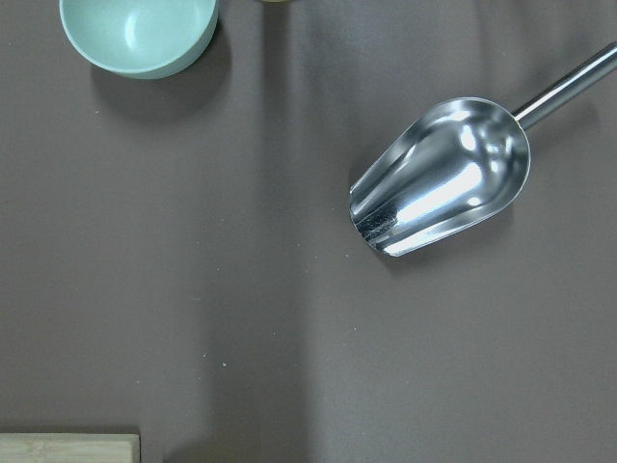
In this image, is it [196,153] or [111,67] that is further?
[196,153]

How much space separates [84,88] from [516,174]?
39.1 cm

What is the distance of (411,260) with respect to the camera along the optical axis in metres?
0.381

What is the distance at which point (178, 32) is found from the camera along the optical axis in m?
0.410

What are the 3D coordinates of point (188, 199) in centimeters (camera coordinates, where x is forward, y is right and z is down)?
(40.2, -10.9, -2.8)

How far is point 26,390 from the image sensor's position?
0.398 m

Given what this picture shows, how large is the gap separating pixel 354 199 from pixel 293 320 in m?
0.117

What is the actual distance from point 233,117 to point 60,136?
0.545ft

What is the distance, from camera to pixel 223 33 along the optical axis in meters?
0.413

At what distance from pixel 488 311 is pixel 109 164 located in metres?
0.359

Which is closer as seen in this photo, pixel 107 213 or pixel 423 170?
pixel 423 170

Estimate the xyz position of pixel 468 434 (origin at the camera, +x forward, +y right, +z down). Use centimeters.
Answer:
(36.4, 13.0, 16.7)

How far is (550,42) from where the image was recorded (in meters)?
0.387

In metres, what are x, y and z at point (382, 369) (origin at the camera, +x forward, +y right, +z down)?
(0.375, 0.061, 0.118)

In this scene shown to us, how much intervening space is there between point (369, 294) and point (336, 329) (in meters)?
0.041

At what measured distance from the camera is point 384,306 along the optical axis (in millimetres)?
379

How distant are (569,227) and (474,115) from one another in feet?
0.413

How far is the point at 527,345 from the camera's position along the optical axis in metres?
0.367

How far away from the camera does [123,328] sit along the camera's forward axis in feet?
1.300

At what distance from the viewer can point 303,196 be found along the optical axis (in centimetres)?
39.4

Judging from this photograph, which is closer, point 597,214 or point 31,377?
point 597,214
